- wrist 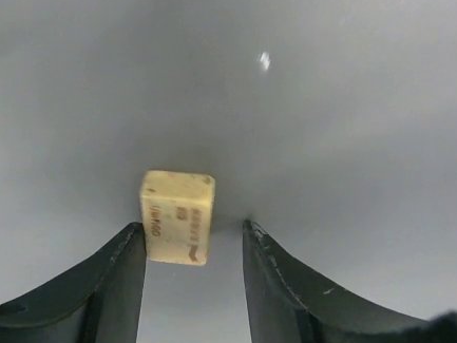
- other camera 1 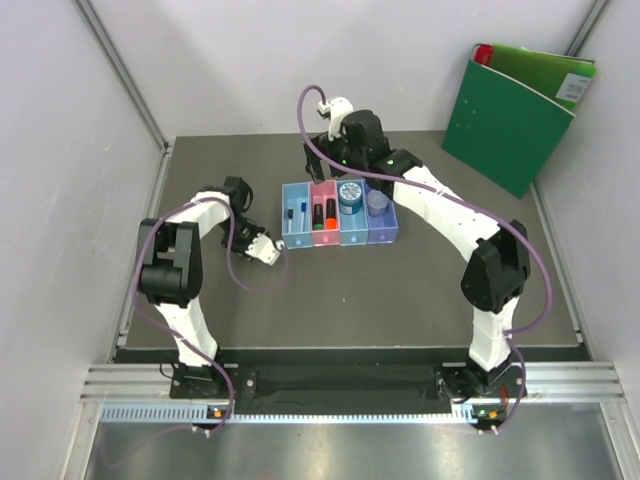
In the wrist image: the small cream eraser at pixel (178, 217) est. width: 0.023 m
